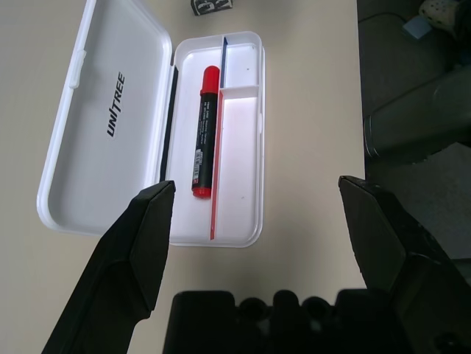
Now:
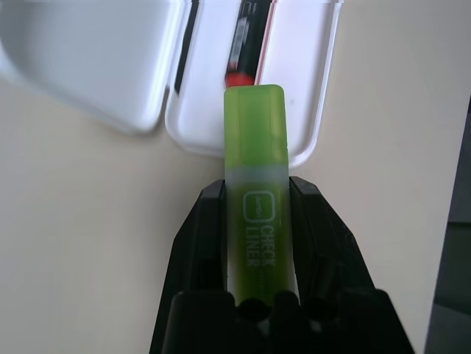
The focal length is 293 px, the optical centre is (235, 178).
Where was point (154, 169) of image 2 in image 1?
hidden
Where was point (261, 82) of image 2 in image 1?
[217, 189]
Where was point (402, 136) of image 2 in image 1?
[321, 209]
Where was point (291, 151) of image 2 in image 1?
[245, 234]
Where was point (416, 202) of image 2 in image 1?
[341, 256]
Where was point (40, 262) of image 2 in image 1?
out of view
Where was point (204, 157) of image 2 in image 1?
[185, 250]
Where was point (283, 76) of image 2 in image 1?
[231, 182]
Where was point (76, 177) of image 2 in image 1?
hidden
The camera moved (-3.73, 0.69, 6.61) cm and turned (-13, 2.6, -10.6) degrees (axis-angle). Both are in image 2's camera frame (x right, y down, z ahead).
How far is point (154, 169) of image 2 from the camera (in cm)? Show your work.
Match in image 1: hidden, so can't triangulate
Depth ≈ 17.3 cm
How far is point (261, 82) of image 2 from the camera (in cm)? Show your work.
Match in image 1: (217, 189)
Lens distortion: small
Corrected for the turn = (217, 189) rotated by (13, -2.6, 10.6) degrees = (208, 117)
Parallax in x = 208 − 261 = -53 px
Pixels from centre = 208 − 235 = -27 px
Depth = (focal length × move right − pixels from centre × move ahead) / parallax = (293 × (-3.73) − (-27) × 6.61) / (-53) = (-1092.89 − (-178.47)) / (-53) = -914.42 / (-53) = 17.3 cm
